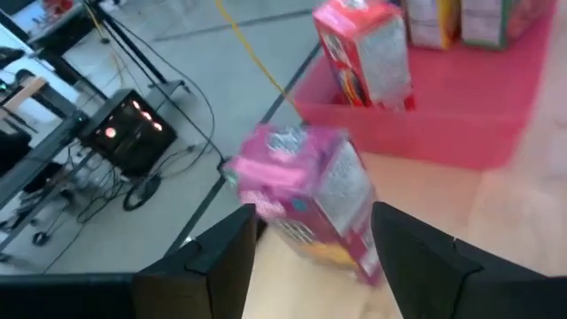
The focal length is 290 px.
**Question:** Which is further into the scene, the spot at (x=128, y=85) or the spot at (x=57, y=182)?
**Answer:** spot at (x=128, y=85)

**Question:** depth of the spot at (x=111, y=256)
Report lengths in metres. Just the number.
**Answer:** 1.72

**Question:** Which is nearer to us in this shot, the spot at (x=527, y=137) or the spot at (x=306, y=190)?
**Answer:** spot at (x=306, y=190)

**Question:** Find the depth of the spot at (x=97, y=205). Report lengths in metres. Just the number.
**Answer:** 2.18

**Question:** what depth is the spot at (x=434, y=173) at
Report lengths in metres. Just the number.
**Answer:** 0.24

